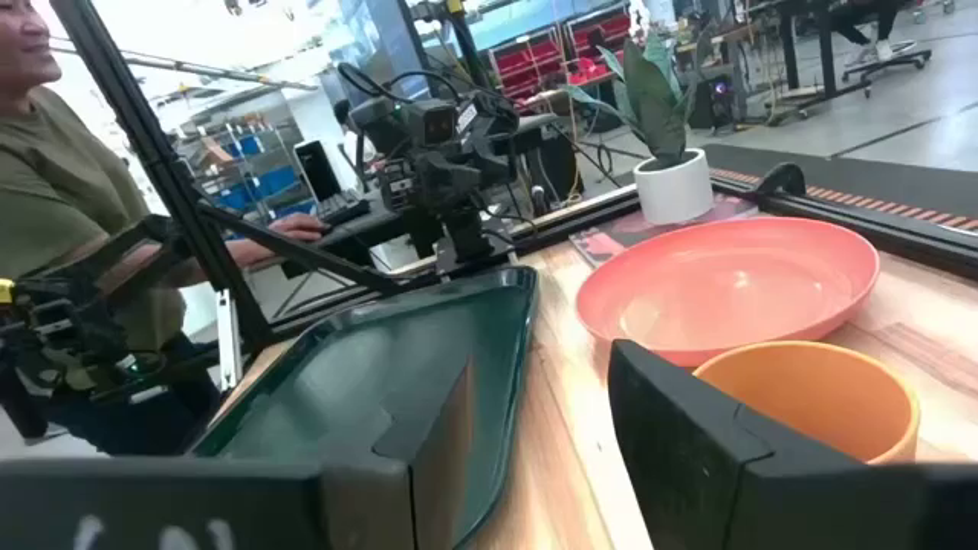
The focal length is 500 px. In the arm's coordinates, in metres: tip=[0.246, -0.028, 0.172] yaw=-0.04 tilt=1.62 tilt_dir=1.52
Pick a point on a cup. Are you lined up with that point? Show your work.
Cup: at (810, 401)
Where the gripper would land if lowered straight down: below the image
Gap right in the image ≈ 0.099 m
Gap up in the image ≈ 0.092 m
Image right, in the arm's axes = (cos(yaw), sin(yaw)) = (cos(-0.04), sin(-0.04)) = (0.999, -0.040)
Image up, in the arm's axes = (-sin(yaw), cos(yaw)) = (0.040, 0.999)
Move = gap right × image right + gap up × image up = 0.099 × (0.999, -0.040) + 0.092 × (0.040, 0.999) = (0.103, 0.088) m
New position = tip + move = (0.246, -0.028) + (0.103, 0.088) = (0.349, 0.060) m
Length of the move = √(0.103² + 0.088²) = 0.135 m
Lined up (within 0.02 m)? 0.135 ≥ 0.02, so no
